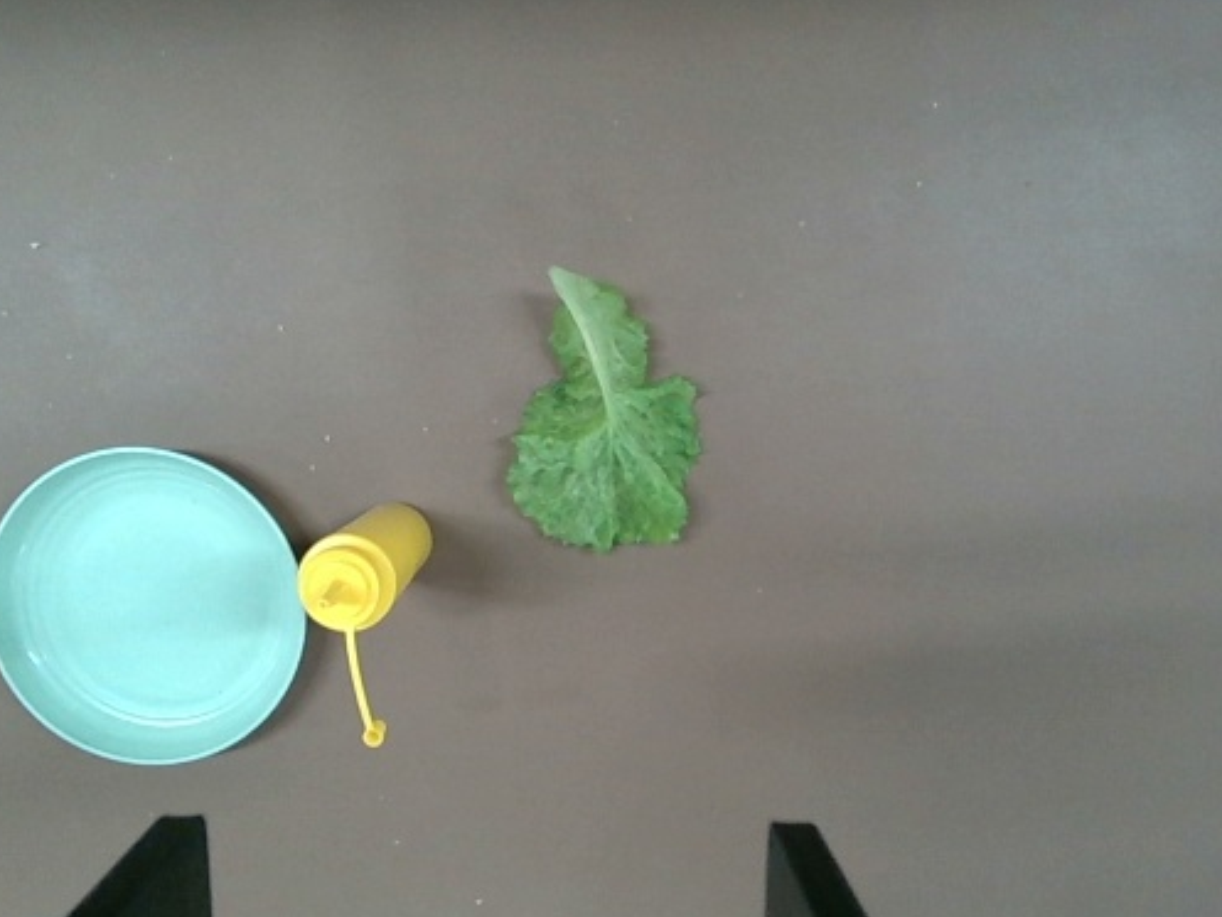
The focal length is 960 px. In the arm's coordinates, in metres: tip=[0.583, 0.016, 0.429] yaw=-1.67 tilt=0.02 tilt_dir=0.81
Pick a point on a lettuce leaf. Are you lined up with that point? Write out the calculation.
Lettuce leaf: pixel (606, 443)
Going straight down, the gripper lands at: (548, 525)
Error right in the picture: about 0.035 m
Error up in the picture: about 0.051 m
Picture right, in the arm's axes = (cos(yaw), sin(yaw)) = (cos(-1.67), sin(-1.67)) = (-0.099, -0.995)
Picture up, in the arm's axes = (-sin(yaw), cos(yaw)) = (0.995, -0.099)
Move = error right * picture right + error up * picture up = 0.035 * (-0.099, -0.995) + 0.051 * (0.995, -0.099) = (0.047, -0.040) m
New position = tip + move = (0.583, 0.016) + (0.047, -0.040) = (0.630, -0.024) m
Length of the move = sqrt(0.047^2 + (-0.040)^2) = 0.062 m
Lined up (within 0.02 m)? 0.062 >= 0.02, so no
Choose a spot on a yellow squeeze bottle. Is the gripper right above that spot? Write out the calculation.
Yellow squeeze bottle: pixel (360, 569)
Going straight down, the gripper lands at: (548, 525)
Error right in the picture: about -0.084 m
Error up in the picture: about 0.000 m
Picture right, in the arm's axes = (cos(yaw), sin(yaw)) = (cos(-1.67), sin(-1.67)) = (-0.099, -0.995)
Picture up, in the arm's axes = (-sin(yaw), cos(yaw)) = (0.995, -0.099)
Move = error right * picture right + error up * picture up = -0.084 * (-0.099, -0.995) + 0.000 * (0.995, -0.099) = (0.008, 0.084) m
New position = tip + move = (0.583, 0.016) + (0.008, 0.084) = (0.591, 0.100) m
Length of the move = sqrt(0.008^2 + 0.084^2) = 0.084 m
Lined up (within 0.02 m)? 0.084 >= 0.02, so no
